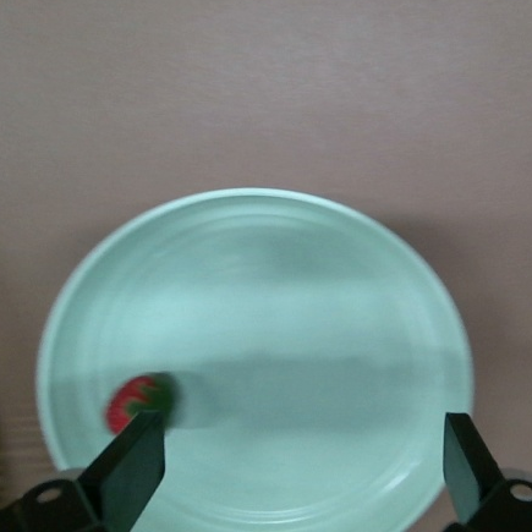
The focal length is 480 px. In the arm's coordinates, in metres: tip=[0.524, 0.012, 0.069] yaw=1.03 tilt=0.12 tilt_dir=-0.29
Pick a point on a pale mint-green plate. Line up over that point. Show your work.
Pale mint-green plate: at (311, 339)
Where the gripper would land: (309, 339)
Offset right in the image ≈ 0.001 m
Offset up in the image ≈ 0.001 m
Image right, in the arm's axes = (cos(yaw), sin(yaw)) = (cos(1.03), sin(1.03)) = (0.515, 0.857)
Image up, in the arm's axes = (-sin(yaw), cos(yaw)) = (-0.857, 0.515)
Move = offset right × image right + offset up × image up = 0.001 × (0.515, 0.857) + 0.001 × (-0.857, 0.515) = (0.000, 0.001) m
Goal = tip + move = (0.524, 0.012) + (0.000, 0.001) = (0.524, 0.013) m
Distance to move = √(0.000² + 0.001²) = 0.001 m
Already lined up (within 0.02 m)? 0.001 < 0.02, so yes
